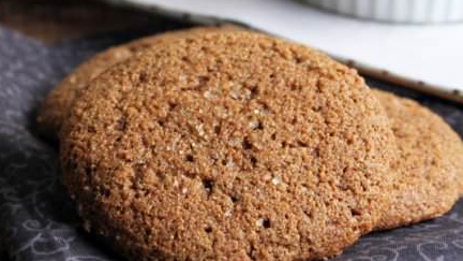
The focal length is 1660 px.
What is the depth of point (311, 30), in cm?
46.3
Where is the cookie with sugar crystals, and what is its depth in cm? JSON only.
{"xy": [227, 157], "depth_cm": 37.7}
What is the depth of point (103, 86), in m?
0.396
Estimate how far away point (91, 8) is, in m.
0.508
